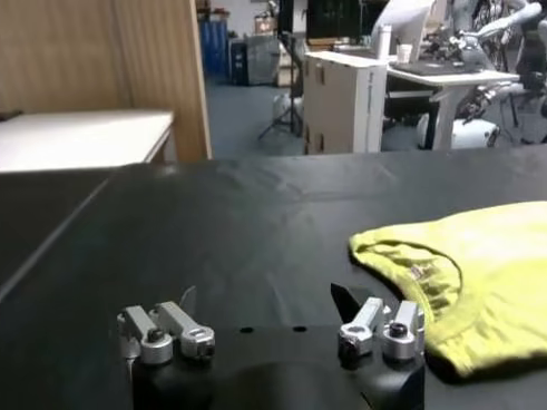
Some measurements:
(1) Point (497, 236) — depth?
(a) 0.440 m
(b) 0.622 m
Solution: (a) 0.440 m
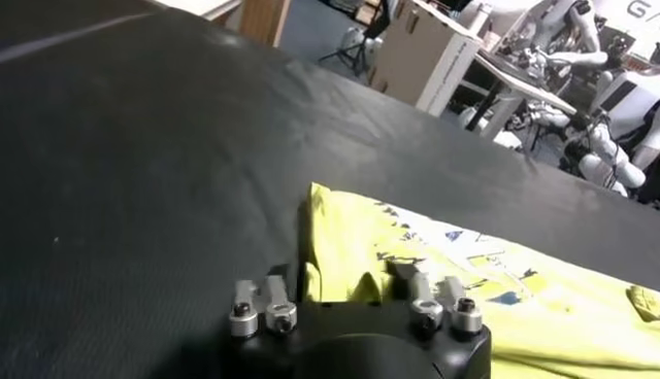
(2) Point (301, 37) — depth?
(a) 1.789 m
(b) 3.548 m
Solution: (b) 3.548 m
